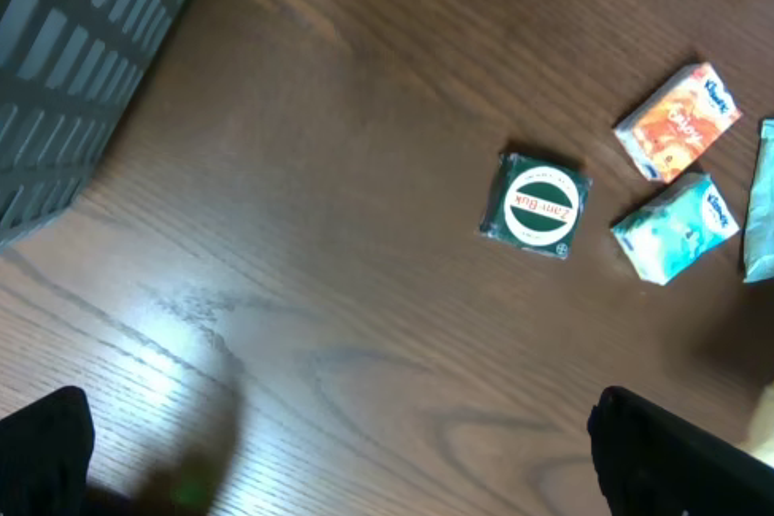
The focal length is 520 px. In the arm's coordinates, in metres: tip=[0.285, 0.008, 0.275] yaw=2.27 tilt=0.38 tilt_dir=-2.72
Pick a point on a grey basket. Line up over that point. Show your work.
Grey basket: pixel (13, 59)
Spot straight below the gripper: (292, 246)
Offset right in the picture ~ -0.099 m
Offset up in the picture ~ 0.084 m
Picture right, in the arm's axes = (cos(yaw), sin(yaw)) = (cos(2.27), sin(2.27)) = (-0.644, 0.765)
Picture up, in the arm's axes = (-sin(yaw), cos(yaw)) = (-0.765, -0.644)
Move = offset right * picture right + offset up * picture up = -0.099 * (-0.644, 0.765) + 0.084 * (-0.765, -0.644) = (-0.001, -0.130) m
Target = tip + move = (0.285, 0.008) + (-0.001, -0.130) = (0.284, -0.122) m
Length of the move = sqrt((-0.001)**2 + (-0.130)**2) = 0.130 m
Lined up already (within 0.02 m)? 0.130 >= 0.02, so no
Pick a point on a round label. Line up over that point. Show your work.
Round label: pixel (544, 197)
Spot straight below the gripper: (292, 246)
Offset right in the picture ~ 0.175 m
Offset up in the picture ~ 0.039 m
Picture right, in the arm's axes = (cos(yaw), sin(yaw)) = (cos(2.27), sin(2.27)) = (-0.644, 0.765)
Picture up, in the arm's axes = (-sin(yaw), cos(yaw)) = (-0.765, -0.644)
Move = offset right * picture right + offset up * picture up = 0.175 * (-0.644, 0.765) + 0.039 * (-0.765, -0.644) = (-0.143, 0.109) m
Target = tip + move = (0.285, 0.008) + (-0.143, 0.109) = (0.142, 0.117) m
Length of the move = sqrt((-0.143)**2 + 0.109**2) = 0.180 m
Lined up already (within 0.02 m)? 0.180 >= 0.02, so no
